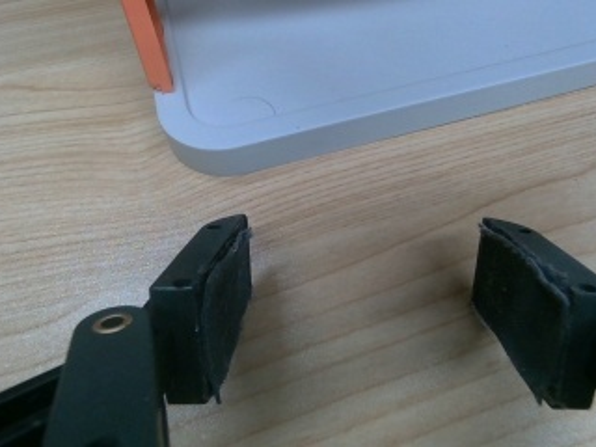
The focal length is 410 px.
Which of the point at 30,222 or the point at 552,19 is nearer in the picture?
the point at 30,222

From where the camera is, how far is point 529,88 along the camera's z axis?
13.3 cm

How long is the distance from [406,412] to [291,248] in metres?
0.051

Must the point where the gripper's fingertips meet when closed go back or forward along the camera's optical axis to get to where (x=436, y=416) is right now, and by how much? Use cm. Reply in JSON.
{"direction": "back", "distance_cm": 2.2}

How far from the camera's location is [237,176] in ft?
0.420

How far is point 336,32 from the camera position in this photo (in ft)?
0.494

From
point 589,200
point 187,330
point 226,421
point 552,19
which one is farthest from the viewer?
point 552,19

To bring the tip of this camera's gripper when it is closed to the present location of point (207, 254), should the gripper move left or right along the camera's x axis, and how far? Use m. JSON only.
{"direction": "left", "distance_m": 0.034}

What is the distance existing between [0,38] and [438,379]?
0.664 ft

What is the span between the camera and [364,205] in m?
0.120

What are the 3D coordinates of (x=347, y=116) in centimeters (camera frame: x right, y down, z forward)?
(1.5, -3.3, 12.4)

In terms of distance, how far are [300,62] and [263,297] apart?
0.277ft

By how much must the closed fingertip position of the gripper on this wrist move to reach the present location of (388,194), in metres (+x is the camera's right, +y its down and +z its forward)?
(0.011, -0.016, 0.009)

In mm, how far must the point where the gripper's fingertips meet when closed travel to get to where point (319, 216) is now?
16

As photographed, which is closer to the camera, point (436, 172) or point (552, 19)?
point (436, 172)

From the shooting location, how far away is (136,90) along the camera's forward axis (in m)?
0.150

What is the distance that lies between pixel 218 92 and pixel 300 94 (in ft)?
0.089

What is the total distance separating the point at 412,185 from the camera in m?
0.123

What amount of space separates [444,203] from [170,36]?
11.4 cm

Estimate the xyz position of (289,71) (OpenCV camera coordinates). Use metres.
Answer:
(-0.003, -0.053, 0.140)

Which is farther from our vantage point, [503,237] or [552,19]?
[552,19]

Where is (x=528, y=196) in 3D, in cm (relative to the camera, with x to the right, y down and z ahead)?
(7.0, -0.8, 11.9)

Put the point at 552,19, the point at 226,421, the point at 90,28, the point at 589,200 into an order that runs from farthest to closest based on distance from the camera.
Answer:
the point at 90,28 > the point at 552,19 > the point at 589,200 > the point at 226,421

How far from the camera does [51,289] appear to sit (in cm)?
11.3

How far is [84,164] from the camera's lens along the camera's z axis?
0.134 meters

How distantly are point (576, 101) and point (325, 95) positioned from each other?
0.296ft

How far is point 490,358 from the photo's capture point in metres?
0.096
